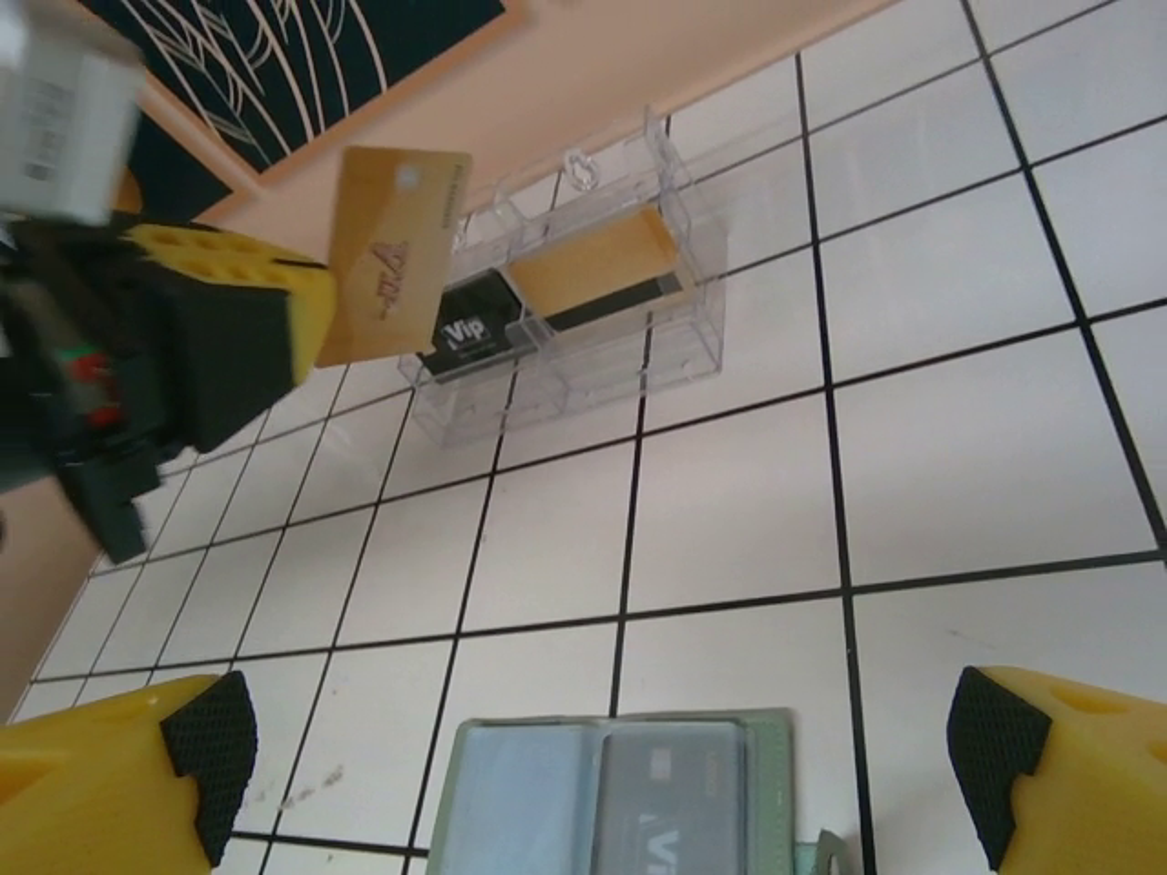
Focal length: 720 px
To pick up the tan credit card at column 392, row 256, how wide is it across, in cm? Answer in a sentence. A grasp on the tan credit card at column 392, row 256 requires a jaw opening of about 4.1 centimetres.
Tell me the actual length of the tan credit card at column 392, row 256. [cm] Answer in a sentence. The length of the tan credit card at column 392, row 256 is about 7.5 centimetres.
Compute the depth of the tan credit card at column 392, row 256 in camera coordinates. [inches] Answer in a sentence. The tan credit card at column 392, row 256 is at a depth of 9.8 inches.
